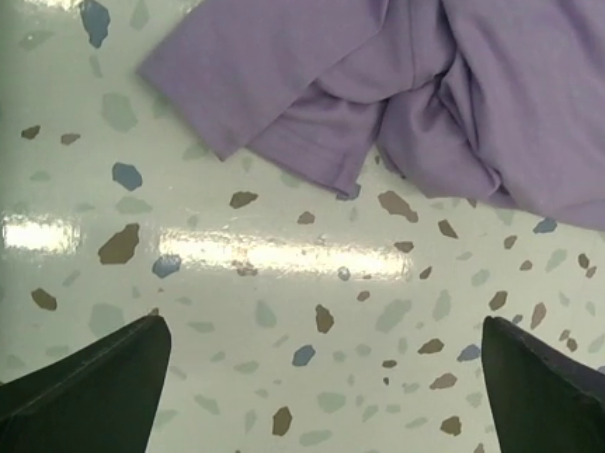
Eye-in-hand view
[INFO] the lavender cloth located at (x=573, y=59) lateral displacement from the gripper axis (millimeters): right by 135
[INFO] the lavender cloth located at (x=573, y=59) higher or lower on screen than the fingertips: higher
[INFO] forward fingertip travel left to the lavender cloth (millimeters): 200
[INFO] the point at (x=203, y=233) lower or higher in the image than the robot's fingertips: higher
